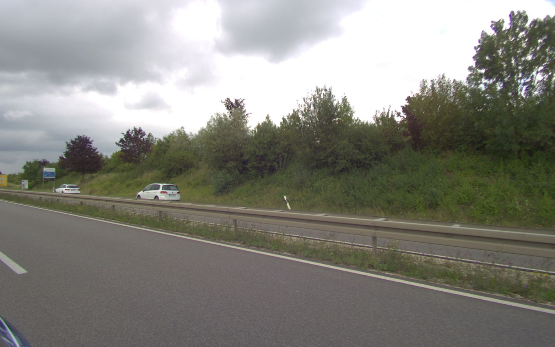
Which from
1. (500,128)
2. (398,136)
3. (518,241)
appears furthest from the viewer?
(398,136)

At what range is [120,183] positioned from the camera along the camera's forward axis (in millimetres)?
48921

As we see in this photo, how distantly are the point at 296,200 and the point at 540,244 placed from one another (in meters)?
20.2

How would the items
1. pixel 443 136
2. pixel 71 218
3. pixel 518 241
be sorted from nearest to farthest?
pixel 518 241 → pixel 71 218 → pixel 443 136

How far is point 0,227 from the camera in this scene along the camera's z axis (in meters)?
10.1

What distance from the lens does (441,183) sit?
771 inches

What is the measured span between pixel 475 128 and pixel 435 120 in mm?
4340

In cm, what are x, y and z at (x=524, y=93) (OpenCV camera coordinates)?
(1418, -446, 1907)

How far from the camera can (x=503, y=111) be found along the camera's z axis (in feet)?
58.2

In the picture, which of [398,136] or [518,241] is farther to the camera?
[398,136]

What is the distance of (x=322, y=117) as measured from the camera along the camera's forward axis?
84.0ft

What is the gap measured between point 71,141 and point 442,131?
2554 inches

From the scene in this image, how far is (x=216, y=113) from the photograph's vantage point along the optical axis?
3353 centimetres

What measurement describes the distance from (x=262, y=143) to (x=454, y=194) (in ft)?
54.2

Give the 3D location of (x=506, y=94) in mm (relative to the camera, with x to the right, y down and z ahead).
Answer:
(12300, -4139, 17810)

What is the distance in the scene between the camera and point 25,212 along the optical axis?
15817 millimetres

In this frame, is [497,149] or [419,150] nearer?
[497,149]

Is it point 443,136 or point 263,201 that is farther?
point 263,201

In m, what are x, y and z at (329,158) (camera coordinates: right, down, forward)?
(4.41, -1.26, 27.79)

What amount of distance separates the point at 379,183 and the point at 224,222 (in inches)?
518

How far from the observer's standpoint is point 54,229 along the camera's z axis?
386 inches

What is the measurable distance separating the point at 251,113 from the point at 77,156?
4312cm

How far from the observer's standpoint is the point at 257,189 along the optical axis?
2832 cm
